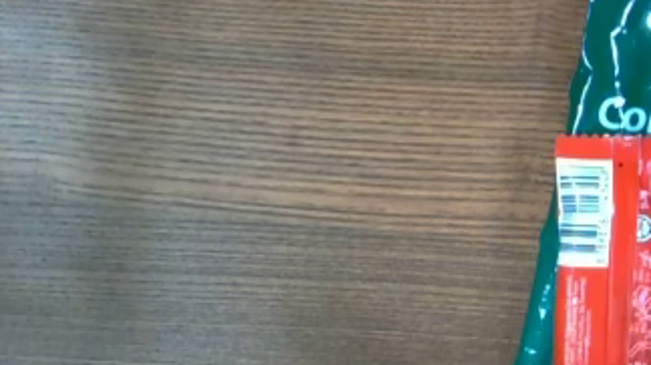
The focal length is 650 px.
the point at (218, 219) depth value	22 cm.
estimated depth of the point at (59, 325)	22 cm.
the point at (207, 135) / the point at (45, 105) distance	6 cm.
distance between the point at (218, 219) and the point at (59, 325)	7 cm.
